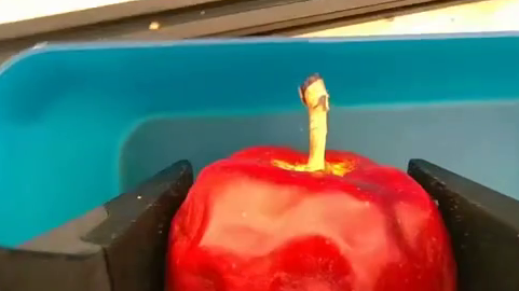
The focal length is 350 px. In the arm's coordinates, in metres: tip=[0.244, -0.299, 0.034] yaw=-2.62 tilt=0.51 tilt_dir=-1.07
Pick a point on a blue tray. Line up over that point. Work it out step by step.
Blue tray: at (493, 105)
Spot straight below the gripper: (304, 171)
Error right in the image ≈ 0.096 m
Error up in the image ≈ 0.031 m
Image right, in the arm's axes = (cos(yaw), sin(yaw)) = (cos(-2.62), sin(-2.62)) = (-0.867, -0.498)
Image up, in the arm's axes = (-sin(yaw), cos(yaw)) = (0.498, -0.867)
Move = error right · image right + error up · image up = 0.096 · (-0.867, -0.498) + 0.031 · (0.498, -0.867) = (-0.068, -0.075) m
New position = tip + move = (0.244, -0.299) + (-0.068, -0.075) = (0.176, -0.374) m
Length of the move = √((-0.068)² + (-0.075)²) = 0.101 m
Already lined up (within 0.02 m)? 0.101 ≥ 0.02, so no
